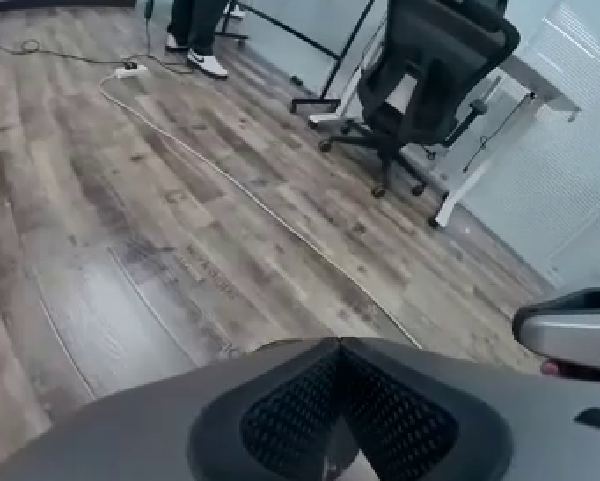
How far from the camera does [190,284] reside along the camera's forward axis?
648 mm

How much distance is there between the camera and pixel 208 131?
1096mm

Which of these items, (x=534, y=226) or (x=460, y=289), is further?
(x=534, y=226)

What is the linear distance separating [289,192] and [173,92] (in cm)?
86.0

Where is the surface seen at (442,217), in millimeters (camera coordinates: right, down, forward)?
(742, -109, 1259)

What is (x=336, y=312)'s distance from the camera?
75.2 centimetres

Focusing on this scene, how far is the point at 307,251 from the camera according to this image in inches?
34.05

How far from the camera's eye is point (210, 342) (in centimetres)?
58.0

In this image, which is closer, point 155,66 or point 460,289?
point 460,289

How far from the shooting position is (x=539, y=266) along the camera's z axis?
146.1 centimetres

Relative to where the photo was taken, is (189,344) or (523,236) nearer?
(189,344)

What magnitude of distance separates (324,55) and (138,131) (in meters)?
1.585

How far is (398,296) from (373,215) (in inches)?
16.05

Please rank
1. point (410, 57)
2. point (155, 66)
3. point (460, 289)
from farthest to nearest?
point (155, 66), point (460, 289), point (410, 57)

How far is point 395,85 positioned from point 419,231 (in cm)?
69.2

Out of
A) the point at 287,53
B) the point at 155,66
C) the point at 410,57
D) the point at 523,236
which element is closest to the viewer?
the point at 410,57

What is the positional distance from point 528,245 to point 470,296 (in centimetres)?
96.5

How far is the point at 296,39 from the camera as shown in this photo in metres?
1.882

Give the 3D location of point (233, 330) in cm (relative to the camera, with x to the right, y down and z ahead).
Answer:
(-15.8, 21.1, 61.7)

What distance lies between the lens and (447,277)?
1055 mm

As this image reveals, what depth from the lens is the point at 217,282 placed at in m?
0.680

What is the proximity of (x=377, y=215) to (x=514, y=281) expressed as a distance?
97.9 cm

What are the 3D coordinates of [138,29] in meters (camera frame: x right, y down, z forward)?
(-1.382, -1.648, 1.624)
